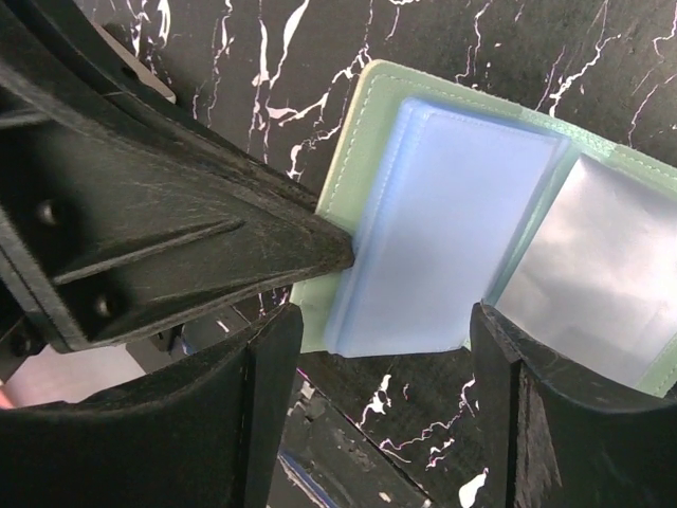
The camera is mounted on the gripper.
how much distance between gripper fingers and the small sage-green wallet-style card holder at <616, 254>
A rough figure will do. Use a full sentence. The Euclidean distance from the gripper fingertips to the small sage-green wallet-style card holder at <616, 254> is 0.08 m.
